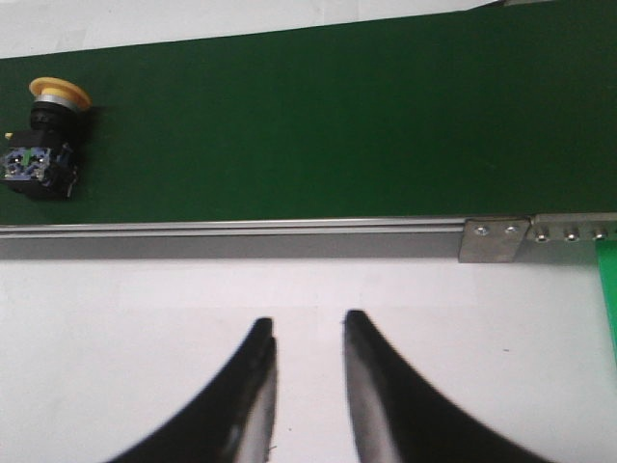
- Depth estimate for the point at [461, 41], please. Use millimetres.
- About 312mm
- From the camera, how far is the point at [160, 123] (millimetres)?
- About 331mm
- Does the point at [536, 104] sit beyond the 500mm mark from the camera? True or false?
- False
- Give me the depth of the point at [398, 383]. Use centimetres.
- About 9.8cm
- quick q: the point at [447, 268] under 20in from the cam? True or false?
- True
